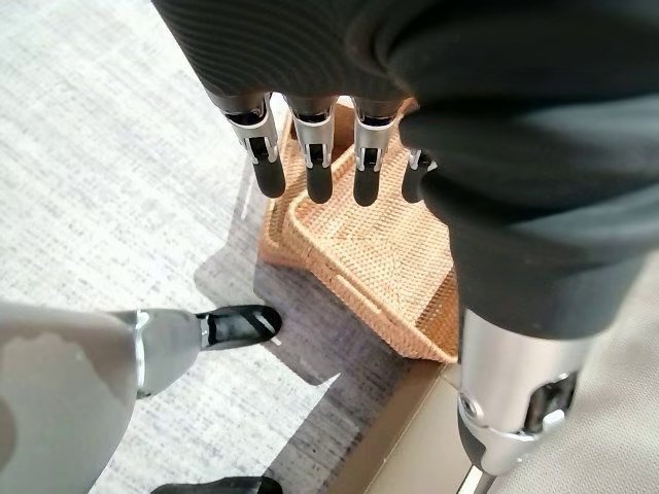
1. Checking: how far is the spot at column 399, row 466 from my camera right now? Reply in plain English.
The estimated depth of the spot at column 399, row 466 from the camera is 351 mm.
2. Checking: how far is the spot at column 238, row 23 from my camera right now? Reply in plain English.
The estimated depth of the spot at column 238, row 23 from the camera is 60 mm.
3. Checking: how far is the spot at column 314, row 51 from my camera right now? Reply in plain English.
The estimated depth of the spot at column 314, row 51 from the camera is 64 mm.
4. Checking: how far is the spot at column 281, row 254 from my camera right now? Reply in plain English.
The estimated depth of the spot at column 281, row 254 from the camera is 492 mm.
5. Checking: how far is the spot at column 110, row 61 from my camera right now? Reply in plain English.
The estimated depth of the spot at column 110, row 61 from the camera is 562 mm.
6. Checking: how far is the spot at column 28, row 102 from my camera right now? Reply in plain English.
The estimated depth of the spot at column 28, row 102 from the camera is 516 mm.
